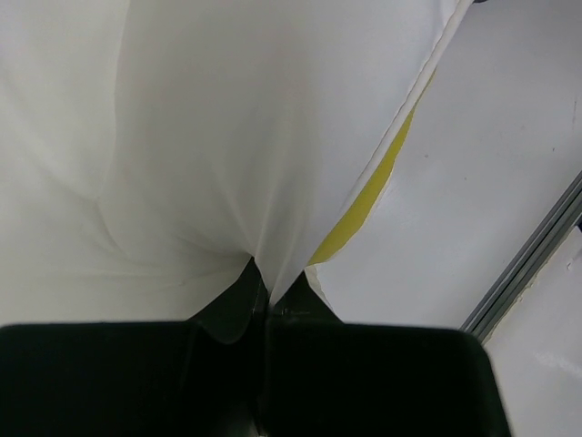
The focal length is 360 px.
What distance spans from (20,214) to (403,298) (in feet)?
1.242

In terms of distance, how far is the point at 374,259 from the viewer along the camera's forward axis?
38.7cm

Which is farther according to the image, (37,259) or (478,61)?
(478,61)

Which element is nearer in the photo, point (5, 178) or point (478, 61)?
point (5, 178)

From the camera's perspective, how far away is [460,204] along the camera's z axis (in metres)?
0.413

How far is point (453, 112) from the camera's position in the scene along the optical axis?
15.26 inches

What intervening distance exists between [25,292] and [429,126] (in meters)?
0.410

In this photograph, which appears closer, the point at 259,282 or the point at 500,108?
the point at 259,282

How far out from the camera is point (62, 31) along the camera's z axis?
0.868ft

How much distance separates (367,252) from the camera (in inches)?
15.08

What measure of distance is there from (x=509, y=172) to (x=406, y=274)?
0.592 ft

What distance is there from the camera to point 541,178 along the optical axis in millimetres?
448

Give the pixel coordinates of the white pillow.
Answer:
(255, 137)

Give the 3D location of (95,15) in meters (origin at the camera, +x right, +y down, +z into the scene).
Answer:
(-0.148, -0.156, 0.267)

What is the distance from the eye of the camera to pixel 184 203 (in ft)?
0.885

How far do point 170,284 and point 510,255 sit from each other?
1.351 feet

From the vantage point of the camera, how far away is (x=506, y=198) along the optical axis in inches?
17.11

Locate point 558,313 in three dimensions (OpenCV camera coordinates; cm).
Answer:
(37.5, 12.8, 49.4)
